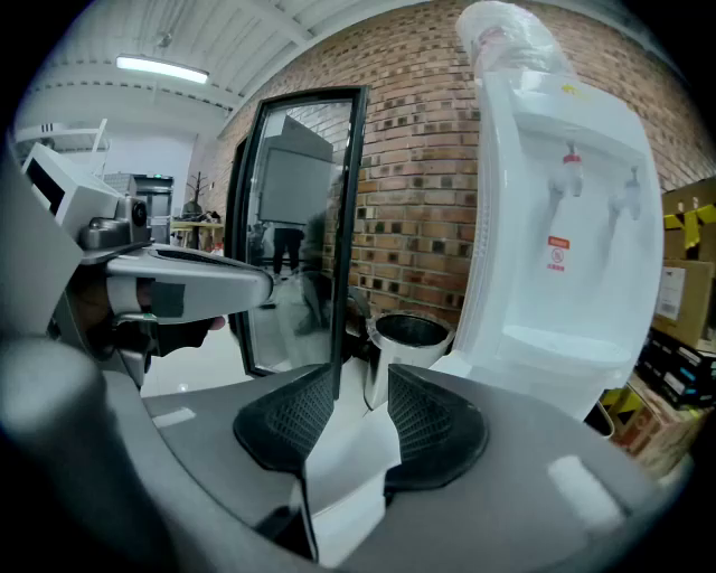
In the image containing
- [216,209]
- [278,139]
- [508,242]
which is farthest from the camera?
[216,209]

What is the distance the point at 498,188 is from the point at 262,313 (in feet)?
2.164

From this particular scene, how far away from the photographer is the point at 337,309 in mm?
452

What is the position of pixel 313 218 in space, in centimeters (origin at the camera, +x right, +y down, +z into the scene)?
(-13.0, -18.3, 45.2)

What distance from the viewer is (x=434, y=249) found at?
57.7cm

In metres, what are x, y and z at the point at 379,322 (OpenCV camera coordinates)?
(0.068, 0.134, 0.560)

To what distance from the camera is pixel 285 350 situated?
0.536m

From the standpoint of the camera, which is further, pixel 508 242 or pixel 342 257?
pixel 342 257

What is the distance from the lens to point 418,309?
635mm

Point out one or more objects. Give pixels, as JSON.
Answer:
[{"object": "taps", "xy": [572, 158]}]

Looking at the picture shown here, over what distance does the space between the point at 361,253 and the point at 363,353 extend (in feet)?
1.556

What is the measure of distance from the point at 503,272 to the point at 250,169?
676mm

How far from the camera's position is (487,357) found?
0.582ft

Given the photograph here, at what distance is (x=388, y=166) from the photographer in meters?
0.618

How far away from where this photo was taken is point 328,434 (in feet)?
1.318

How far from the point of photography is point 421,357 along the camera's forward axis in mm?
406

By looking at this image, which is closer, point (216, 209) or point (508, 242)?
point (508, 242)

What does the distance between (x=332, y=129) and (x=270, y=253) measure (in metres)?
0.420
